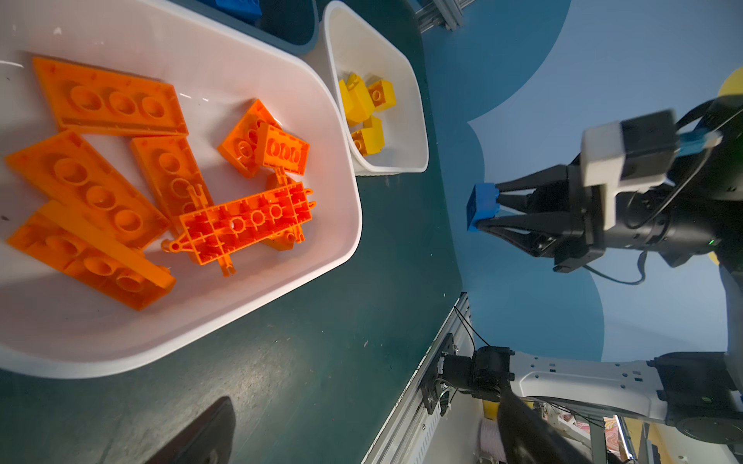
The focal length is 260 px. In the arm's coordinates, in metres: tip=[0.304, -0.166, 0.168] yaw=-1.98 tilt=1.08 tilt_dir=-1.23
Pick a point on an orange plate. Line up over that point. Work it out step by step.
Orange plate: at (101, 102)
Spot straight below the gripper: (179, 358)
Gap right in the picture ≈ -0.061 m
Gap up in the picture ≈ 0.143 m
Picture right, in the arm's axes = (cos(yaw), sin(yaw)) = (cos(-1.98), sin(-1.98)) = (-0.398, -0.917)
Picture up, in the arm's axes = (-sin(yaw), cos(yaw)) = (0.917, -0.398)
Move = gap right * picture right + gap up * picture up = -0.061 * (-0.398, -0.917) + 0.143 * (0.917, -0.398) = (0.155, -0.001) m
Target = tip + move = (0.304, -0.166) + (0.155, -0.001) = (0.459, -0.167) m
Length of the move = sqrt(0.155^2 + (-0.001)^2) = 0.155 m
Lined up before the move (within 0.02 m)? 0.155 >= 0.02, so no
